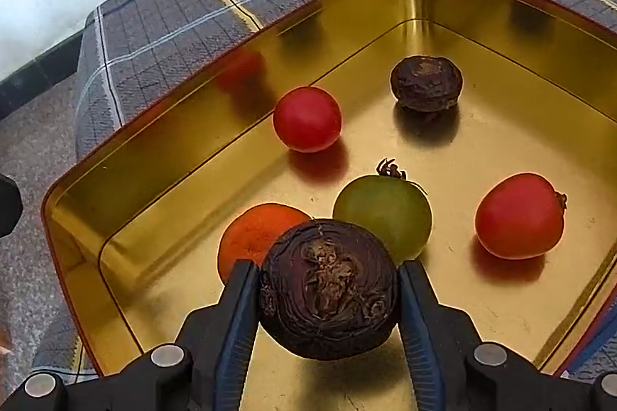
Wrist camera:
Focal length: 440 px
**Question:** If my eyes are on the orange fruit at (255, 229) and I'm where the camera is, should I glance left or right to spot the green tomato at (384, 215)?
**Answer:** right

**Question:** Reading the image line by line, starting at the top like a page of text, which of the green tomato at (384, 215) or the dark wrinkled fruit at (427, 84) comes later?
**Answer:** the green tomato

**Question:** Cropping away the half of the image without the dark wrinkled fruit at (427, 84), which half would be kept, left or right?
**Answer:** right

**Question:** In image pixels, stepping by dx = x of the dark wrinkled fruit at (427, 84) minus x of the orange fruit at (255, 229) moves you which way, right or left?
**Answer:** right

